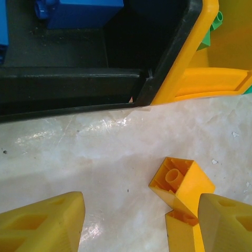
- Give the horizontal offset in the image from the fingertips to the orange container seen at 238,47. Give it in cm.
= 9.1 right
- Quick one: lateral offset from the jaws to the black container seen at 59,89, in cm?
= 3.8 left
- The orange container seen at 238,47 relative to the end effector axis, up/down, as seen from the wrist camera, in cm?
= 5.5 up
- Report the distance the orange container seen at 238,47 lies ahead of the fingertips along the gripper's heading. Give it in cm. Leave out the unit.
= 13.9
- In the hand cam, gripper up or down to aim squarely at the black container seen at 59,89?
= up
